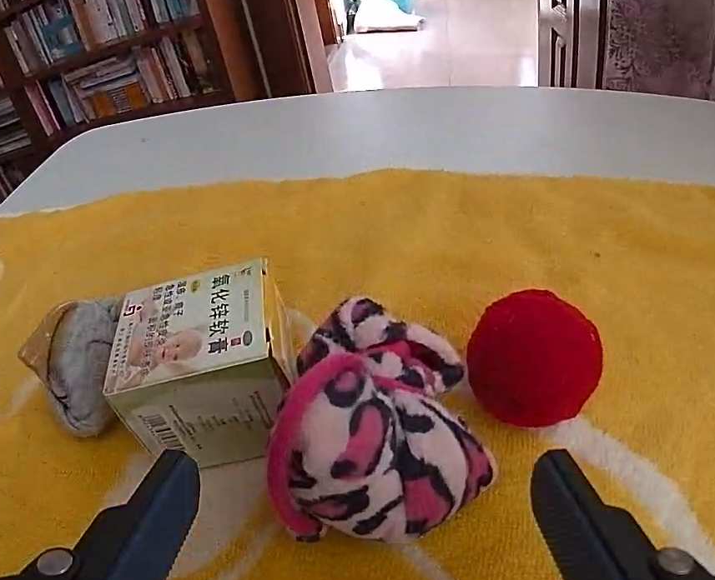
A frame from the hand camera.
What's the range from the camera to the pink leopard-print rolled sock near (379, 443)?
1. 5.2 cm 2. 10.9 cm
2. 10.9 cm
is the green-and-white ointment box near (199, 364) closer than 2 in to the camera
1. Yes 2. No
2. No
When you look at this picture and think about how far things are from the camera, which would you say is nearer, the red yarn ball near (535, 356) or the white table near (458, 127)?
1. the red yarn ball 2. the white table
1. the red yarn ball
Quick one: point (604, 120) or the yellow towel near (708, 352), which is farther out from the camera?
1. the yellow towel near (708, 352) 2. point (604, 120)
2. point (604, 120)
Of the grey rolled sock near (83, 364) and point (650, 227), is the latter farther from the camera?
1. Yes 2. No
1. Yes
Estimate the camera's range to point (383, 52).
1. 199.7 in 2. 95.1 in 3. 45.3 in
2. 95.1 in
